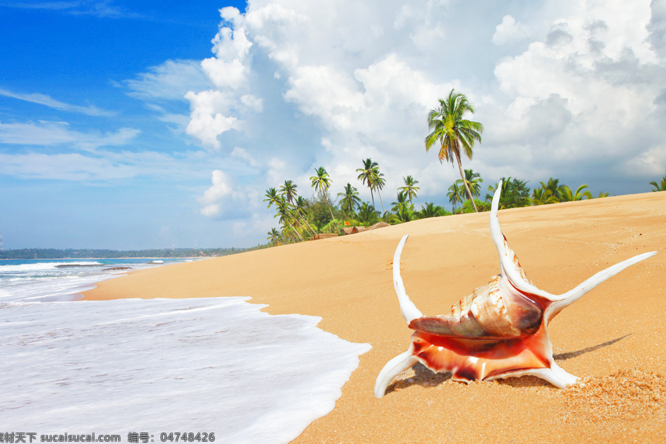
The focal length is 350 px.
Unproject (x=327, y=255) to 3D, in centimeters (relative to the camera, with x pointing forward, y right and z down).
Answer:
(1080, -18, 104)

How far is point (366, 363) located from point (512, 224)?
7864 mm

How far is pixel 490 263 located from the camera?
5.92 meters

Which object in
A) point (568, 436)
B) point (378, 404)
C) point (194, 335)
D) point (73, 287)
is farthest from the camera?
point (73, 287)

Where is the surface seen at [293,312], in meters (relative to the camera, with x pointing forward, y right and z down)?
(5.46, -0.62, 1.44)

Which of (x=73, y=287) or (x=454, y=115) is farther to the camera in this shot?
(x=454, y=115)

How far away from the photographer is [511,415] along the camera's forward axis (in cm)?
160

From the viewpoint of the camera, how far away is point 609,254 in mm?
4727

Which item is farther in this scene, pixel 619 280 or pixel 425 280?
pixel 425 280

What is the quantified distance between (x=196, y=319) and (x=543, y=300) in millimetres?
5144

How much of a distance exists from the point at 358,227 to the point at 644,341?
2249cm

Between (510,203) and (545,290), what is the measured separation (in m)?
30.6

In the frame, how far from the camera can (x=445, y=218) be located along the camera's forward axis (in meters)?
14.2

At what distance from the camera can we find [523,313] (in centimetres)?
168

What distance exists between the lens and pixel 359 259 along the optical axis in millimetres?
9331

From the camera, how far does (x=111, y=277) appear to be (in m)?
17.6

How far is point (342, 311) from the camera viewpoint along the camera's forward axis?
486 centimetres

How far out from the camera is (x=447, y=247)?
8.13 metres

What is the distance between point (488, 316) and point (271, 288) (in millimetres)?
6911

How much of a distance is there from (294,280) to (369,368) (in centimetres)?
592

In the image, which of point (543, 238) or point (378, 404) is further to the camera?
point (543, 238)

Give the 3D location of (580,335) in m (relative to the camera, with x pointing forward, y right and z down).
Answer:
(2.45, 1.75, 0.80)

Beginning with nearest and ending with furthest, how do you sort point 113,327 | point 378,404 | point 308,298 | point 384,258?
point 378,404 < point 113,327 < point 308,298 < point 384,258
